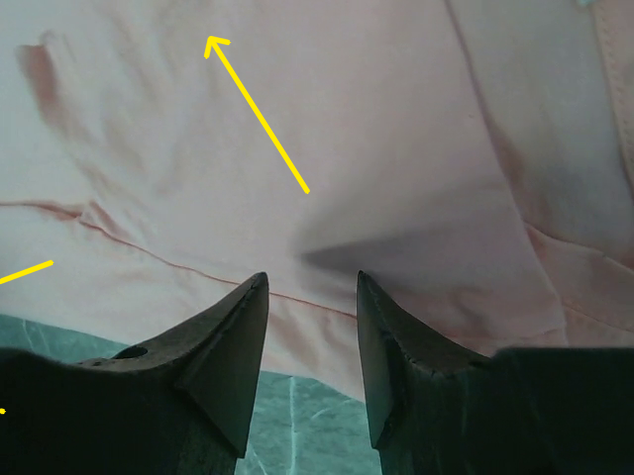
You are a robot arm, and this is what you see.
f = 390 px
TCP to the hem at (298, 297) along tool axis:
1.1cm.
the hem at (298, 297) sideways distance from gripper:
0.7cm left.
